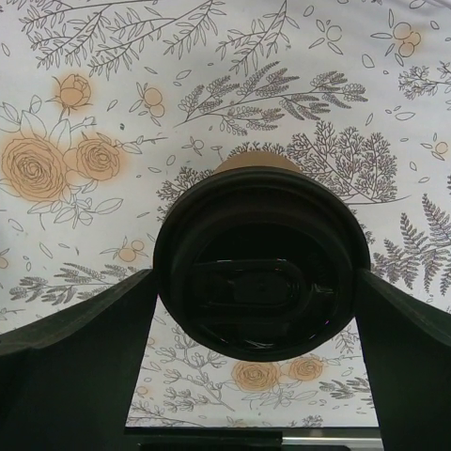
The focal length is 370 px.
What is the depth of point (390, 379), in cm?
10.6
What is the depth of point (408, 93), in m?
0.211
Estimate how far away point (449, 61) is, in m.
0.204
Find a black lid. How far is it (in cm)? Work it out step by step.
Location: (259, 251)
Opposite edges: (229, 355), (290, 171)
Span in the image = sqrt((290 - 229)^2 + (355 - 171)^2) = 194 px
True span ≈ 8.2 cm
Distance from the camera = focal length * true span / span in the image = 370 * 8.2 / 194 = 15.6 cm
